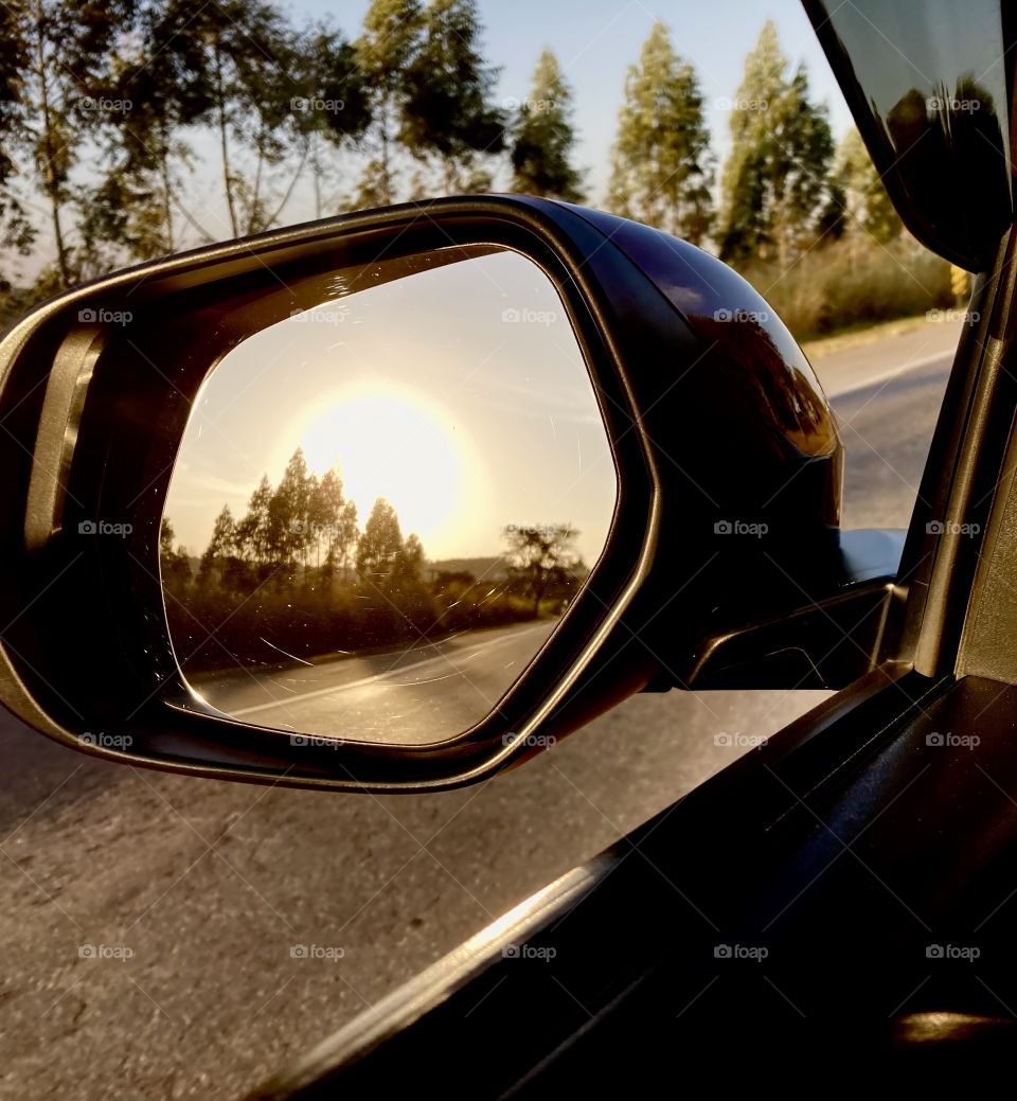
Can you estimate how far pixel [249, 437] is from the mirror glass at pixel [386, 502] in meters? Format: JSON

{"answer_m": 0.081}

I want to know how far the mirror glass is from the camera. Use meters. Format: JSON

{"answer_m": 0.417}

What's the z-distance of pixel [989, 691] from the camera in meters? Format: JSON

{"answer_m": 0.439}

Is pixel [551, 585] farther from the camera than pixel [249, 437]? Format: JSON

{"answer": false}

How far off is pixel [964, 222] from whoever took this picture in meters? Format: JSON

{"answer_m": 0.432}

